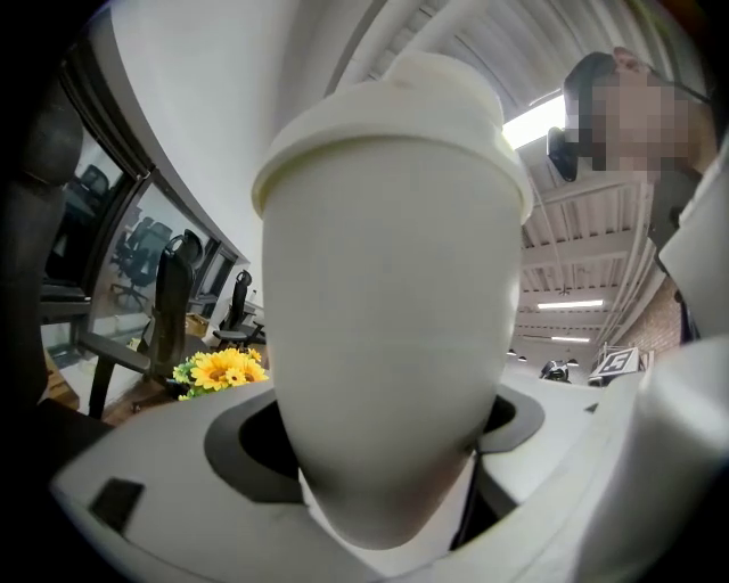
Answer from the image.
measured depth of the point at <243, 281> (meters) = 1.7
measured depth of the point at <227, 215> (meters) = 1.3
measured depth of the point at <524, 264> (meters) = 2.2
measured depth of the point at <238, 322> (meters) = 1.6
